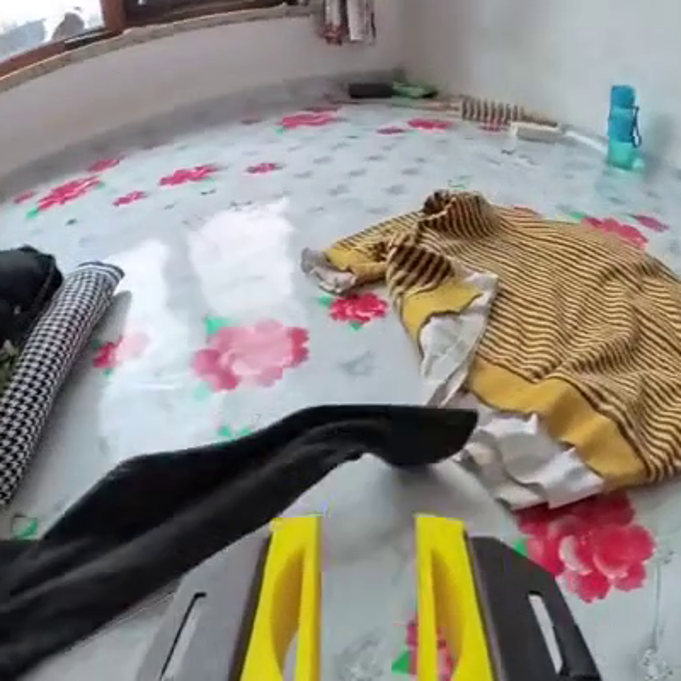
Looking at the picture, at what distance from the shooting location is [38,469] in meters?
0.45

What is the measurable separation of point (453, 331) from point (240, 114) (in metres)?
1.37

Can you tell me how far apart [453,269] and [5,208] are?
1.26 meters

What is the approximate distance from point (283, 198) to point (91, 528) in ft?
2.40

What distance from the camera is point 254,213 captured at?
897 millimetres

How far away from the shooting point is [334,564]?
1.119 ft

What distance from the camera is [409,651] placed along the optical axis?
283mm

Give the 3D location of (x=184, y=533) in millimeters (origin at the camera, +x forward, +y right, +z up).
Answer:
(349, -128, -147)

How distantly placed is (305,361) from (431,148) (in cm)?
84.8

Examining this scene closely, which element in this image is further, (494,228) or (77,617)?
(494,228)

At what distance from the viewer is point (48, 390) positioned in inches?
19.50

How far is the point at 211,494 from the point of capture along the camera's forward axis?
380 millimetres

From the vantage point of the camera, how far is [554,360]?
51.4cm

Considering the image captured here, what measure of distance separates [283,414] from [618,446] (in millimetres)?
330

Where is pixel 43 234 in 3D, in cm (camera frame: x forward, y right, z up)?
(98.2, -64.2, 28.6)

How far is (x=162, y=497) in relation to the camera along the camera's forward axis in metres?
0.38

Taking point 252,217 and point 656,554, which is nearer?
point 656,554

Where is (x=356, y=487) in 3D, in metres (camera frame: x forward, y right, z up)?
(0.403, 0.014, -0.126)

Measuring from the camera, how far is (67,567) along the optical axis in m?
0.34

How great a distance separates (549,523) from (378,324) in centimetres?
32.1

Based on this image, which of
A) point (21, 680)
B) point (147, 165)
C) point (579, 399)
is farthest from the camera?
point (147, 165)

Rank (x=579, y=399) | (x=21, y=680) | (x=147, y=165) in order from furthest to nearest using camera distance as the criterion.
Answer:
(x=147, y=165)
(x=579, y=399)
(x=21, y=680)

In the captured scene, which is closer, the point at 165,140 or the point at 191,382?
the point at 191,382
